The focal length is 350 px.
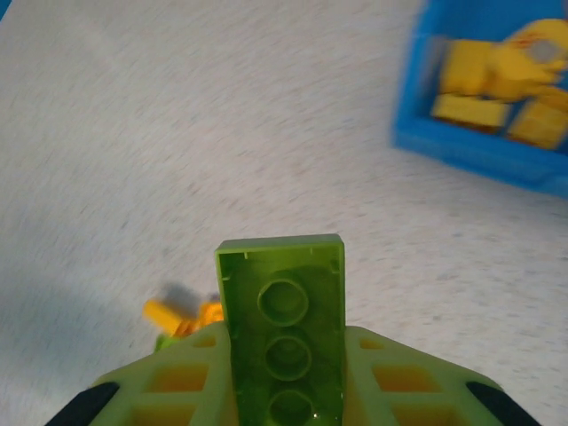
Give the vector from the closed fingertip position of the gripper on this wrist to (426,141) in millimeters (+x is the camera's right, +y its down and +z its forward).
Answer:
(103, -90, 163)

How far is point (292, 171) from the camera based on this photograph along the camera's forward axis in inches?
13.20

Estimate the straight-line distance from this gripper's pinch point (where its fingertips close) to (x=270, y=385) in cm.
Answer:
1.3

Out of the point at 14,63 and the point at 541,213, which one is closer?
the point at 541,213

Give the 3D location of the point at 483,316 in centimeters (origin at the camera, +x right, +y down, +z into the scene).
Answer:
(14.7, 7.4, 25.7)

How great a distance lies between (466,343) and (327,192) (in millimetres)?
163

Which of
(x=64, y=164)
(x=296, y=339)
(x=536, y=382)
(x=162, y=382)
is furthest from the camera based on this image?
(x=64, y=164)

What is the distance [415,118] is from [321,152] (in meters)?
0.099

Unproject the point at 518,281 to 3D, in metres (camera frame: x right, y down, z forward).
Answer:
(0.174, 0.049, 0.256)

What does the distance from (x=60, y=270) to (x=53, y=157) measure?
0.152 metres

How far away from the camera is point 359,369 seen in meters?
0.067

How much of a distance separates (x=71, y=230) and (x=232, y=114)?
22.6 centimetres

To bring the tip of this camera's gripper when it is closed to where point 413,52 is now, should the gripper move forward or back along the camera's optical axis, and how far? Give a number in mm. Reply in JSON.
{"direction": "forward", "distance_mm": 129}

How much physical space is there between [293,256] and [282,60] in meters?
0.339

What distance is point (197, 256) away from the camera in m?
0.337

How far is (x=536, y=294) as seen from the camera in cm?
25.1

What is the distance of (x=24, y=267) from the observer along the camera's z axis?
39.5cm

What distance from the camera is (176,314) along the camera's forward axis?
11.67 inches

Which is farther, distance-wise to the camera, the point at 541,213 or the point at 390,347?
the point at 541,213

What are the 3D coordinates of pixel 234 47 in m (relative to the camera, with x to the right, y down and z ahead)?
(-0.059, -0.197, 0.403)

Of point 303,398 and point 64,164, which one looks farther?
point 64,164

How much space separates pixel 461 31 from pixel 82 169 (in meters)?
0.430

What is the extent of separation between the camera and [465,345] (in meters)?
0.254

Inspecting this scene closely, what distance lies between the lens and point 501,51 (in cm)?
27.3

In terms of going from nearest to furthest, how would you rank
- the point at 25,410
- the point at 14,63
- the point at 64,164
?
the point at 25,410
the point at 64,164
the point at 14,63

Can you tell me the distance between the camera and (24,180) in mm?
438

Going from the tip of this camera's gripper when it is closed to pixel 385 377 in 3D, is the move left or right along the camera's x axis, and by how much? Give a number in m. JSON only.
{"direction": "right", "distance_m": 0.019}
